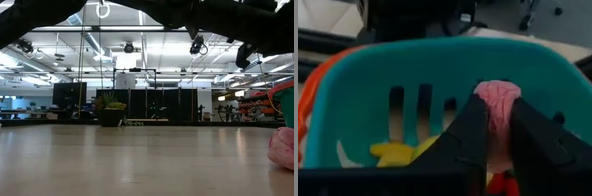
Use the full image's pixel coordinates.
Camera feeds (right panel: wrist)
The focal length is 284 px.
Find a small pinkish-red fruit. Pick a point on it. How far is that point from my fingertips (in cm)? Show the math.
Where the fingertips would meet: pixel (497, 112), depth: about 11.0 cm
Small pinkish-red fruit: pixel (496, 96), depth: about 10.3 cm
Forward = object depth - fingertip depth = 10.3 - 11.0 = -0.7 cm
Right of the fingertips: about -0.1 cm
Down from the fingertips: about -0.7 cm
Total distance = sqrt(forward^2 + right^2 + down^2) = sqrt((-0.7)^2 + (-0.1)^2 + (-0.7)^2) = 1.0 cm
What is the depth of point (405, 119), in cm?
27.4
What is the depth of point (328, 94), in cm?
19.1
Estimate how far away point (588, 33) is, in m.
2.49
